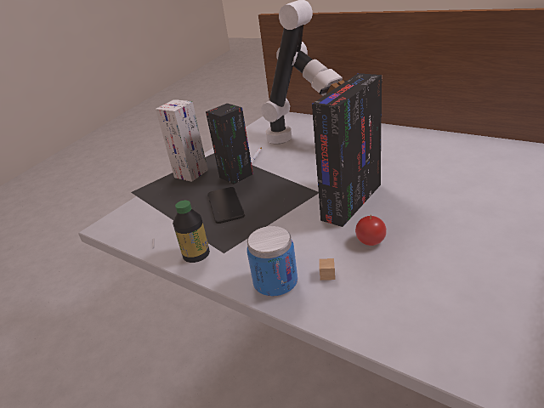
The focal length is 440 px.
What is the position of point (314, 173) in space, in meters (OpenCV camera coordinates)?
(0.114, -0.081, 1.175)

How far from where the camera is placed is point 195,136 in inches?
47.11

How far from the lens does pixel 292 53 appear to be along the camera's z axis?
119.3 centimetres

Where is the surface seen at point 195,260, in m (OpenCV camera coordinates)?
(-0.161, 0.118, 0.911)

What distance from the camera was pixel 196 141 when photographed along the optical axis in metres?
1.204

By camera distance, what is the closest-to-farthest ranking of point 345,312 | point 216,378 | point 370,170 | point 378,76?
point 345,312
point 378,76
point 370,170
point 216,378

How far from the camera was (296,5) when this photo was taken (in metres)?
1.105

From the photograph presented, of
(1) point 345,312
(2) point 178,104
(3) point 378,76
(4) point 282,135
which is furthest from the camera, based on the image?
(4) point 282,135

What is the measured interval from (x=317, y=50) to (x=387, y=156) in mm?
448

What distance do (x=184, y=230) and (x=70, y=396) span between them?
40.18 inches

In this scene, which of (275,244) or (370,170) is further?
(370,170)

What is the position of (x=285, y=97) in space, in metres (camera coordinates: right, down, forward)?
(0.039, -0.318, 1.298)

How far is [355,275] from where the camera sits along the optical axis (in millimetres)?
820

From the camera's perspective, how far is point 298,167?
1214 millimetres

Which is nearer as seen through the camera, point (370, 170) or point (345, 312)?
point (345, 312)

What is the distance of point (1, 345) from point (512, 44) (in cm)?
205.2

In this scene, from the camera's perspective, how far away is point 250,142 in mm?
1403

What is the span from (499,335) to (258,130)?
1.007 meters

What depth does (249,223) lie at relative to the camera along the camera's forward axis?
1.012 meters

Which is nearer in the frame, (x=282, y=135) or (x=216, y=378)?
(x=282, y=135)

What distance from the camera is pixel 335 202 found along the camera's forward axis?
0.931 meters

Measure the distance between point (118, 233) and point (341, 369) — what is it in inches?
34.58

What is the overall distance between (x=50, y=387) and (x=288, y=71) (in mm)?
1357
